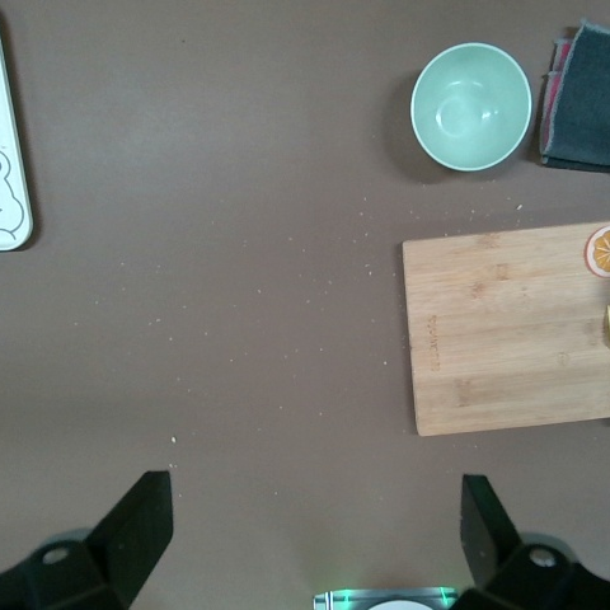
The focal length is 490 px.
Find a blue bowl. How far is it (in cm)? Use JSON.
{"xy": [470, 104], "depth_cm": 51.6}
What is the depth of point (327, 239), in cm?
56.5
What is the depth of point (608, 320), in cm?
56.8
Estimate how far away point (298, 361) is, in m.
0.596
